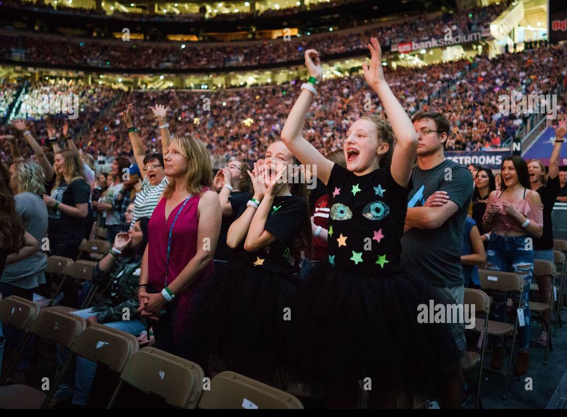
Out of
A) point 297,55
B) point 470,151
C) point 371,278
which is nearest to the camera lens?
point 371,278

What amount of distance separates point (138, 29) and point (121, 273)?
134 feet

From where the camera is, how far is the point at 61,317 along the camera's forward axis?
2.62m

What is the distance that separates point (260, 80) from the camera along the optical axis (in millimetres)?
38397

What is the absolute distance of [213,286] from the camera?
2.47 m

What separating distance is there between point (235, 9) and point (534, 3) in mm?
25049

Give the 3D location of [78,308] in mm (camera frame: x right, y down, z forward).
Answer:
(-2094, 1017, 4480)

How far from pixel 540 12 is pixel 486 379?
98.9ft

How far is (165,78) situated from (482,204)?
38333 mm

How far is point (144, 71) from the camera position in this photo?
3624 centimetres

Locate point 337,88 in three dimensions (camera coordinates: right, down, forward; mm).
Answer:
(3462, -7590, 27383)

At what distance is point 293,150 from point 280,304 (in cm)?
82

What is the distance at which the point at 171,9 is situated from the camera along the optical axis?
134ft

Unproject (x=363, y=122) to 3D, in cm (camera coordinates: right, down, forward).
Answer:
(39, -42, 212)

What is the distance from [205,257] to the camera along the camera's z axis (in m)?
2.64

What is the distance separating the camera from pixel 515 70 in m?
19.2

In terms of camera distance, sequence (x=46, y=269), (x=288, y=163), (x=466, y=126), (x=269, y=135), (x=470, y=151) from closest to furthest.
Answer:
1. (x=288, y=163)
2. (x=46, y=269)
3. (x=470, y=151)
4. (x=466, y=126)
5. (x=269, y=135)

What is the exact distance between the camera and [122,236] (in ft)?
10.2

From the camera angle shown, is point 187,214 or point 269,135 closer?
point 187,214

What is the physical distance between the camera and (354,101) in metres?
24.7

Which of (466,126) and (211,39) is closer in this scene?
(466,126)

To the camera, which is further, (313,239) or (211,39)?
(211,39)

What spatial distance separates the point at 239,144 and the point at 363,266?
23.6 metres
